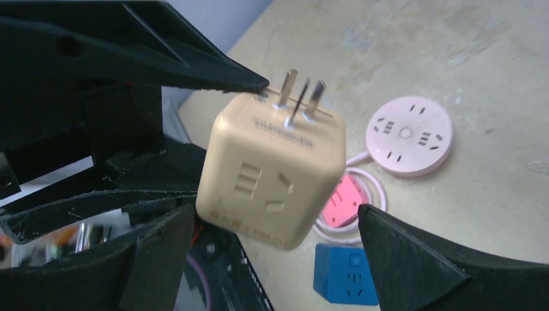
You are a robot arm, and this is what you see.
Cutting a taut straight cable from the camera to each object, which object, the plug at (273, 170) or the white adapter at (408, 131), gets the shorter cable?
The plug
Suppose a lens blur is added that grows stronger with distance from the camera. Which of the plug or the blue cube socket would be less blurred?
The plug
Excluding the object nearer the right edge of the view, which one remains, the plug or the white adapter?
The plug
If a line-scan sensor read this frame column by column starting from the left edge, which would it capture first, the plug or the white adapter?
The plug
